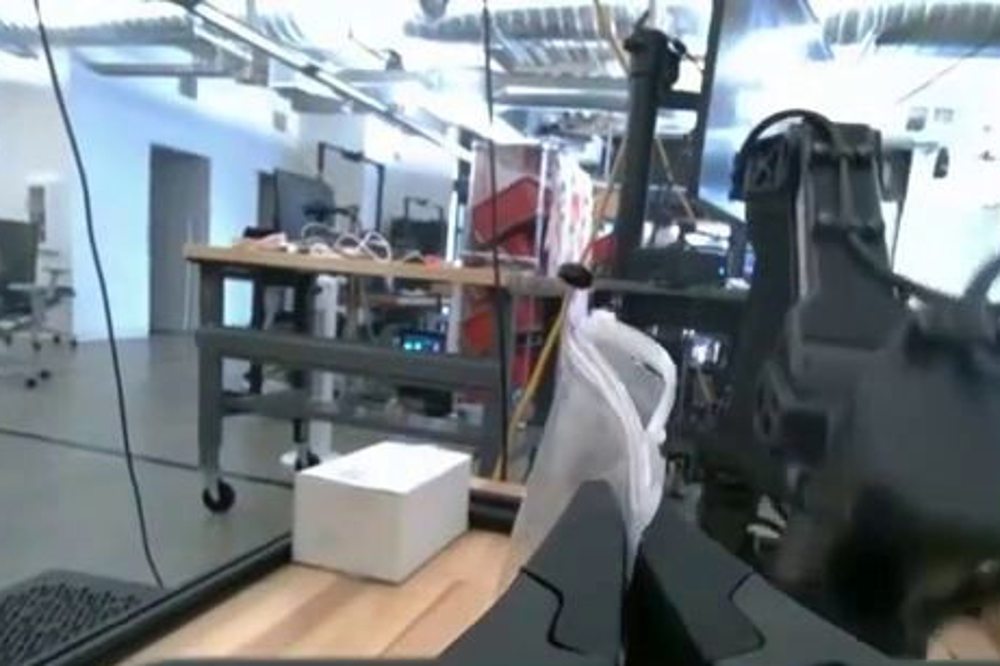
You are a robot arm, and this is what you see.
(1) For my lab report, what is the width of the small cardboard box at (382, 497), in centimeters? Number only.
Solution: 16.6
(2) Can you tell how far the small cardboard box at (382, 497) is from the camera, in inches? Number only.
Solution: 22.8
